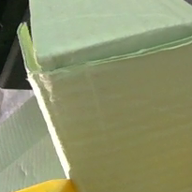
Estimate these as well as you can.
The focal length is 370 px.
Give me the range from the camera to the paper box at <137, 113>. Measure in mm. Number only.
Answer:
83
Camera-wise, the spot at <22, 94> or the spot at <22, 154>, which is closer?
Answer:
spot at <22, 154>
What distance is the spot at <163, 6> from the camera at? Measure in mm. Number only.
Answer:
86
For this image, determine the depth of the spot at <145, 140>. Measure in mm. Number only.
Answer:
87
what is distance between the spot at <141, 74> and the paper box at <137, 113>
Measure in mm. Number only.
Answer:
10
How far into the scene is the spot at <107, 176>, counting from the camera? Measure in mm. Number only.
Answer:
91
Is the camera more than 160 millimeters away from the spot at <141, 74>?
Answer:
no
